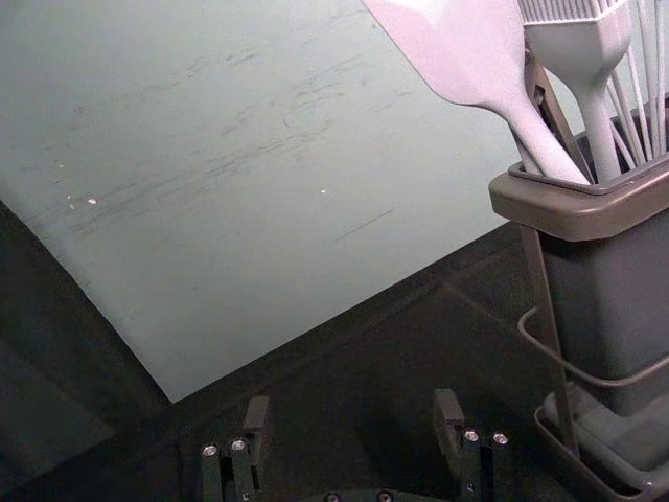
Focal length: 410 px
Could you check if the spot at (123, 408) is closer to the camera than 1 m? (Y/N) Y.
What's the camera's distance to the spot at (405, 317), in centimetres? 39.0 cm.
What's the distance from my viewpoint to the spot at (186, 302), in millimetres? 680 mm.
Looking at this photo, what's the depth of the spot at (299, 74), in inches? 25.0 in.
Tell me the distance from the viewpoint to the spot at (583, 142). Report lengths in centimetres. 17.4 cm.
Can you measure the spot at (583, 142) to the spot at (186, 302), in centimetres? 63.3 cm.
